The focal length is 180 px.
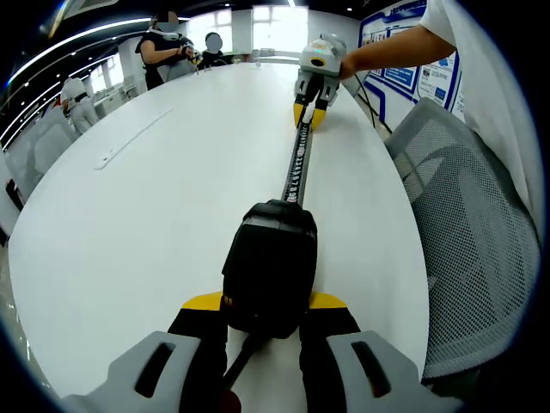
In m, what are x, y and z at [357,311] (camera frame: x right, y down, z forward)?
(0.082, 0.098, 0.139)

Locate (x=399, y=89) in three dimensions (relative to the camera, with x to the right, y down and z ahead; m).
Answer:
(1.766, -1.634, 1.625)

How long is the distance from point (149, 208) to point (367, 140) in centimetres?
42.6

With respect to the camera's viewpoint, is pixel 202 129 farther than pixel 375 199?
Yes

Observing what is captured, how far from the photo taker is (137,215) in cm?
19.7

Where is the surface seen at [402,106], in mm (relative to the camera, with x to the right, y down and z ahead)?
(1749, -1359, 1651)

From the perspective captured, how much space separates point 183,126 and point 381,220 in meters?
0.439

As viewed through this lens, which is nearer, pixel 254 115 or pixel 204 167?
pixel 204 167

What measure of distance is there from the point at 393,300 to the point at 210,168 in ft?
0.960

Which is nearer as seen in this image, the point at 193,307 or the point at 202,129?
the point at 193,307

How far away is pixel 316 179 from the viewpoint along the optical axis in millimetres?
246

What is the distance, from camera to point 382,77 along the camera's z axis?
1.969 meters

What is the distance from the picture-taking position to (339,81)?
10.96 inches

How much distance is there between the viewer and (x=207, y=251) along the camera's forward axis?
17.4 centimetres

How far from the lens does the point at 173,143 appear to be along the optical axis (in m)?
0.311

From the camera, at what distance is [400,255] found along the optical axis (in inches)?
6.81

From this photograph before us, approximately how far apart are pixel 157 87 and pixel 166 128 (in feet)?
3.256

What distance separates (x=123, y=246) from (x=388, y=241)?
329 mm

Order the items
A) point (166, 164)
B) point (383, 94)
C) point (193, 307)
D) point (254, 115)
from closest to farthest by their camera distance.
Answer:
point (193, 307), point (166, 164), point (254, 115), point (383, 94)

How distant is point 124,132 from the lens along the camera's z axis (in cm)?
38.5

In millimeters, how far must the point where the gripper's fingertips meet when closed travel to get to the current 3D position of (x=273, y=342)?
52

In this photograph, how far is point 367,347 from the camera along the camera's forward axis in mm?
49

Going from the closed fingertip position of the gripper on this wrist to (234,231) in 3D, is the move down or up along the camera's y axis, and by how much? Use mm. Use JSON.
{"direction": "up", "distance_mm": 34}

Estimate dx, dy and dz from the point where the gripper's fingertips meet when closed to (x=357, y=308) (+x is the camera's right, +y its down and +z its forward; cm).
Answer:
(8.0, 3.7, 2.5)

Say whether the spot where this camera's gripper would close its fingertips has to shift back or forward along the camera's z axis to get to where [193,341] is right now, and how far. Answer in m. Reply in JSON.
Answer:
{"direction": "back", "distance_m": 0.061}

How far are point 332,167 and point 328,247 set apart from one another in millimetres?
138

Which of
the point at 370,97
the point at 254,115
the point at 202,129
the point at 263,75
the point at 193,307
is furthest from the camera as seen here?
the point at 370,97
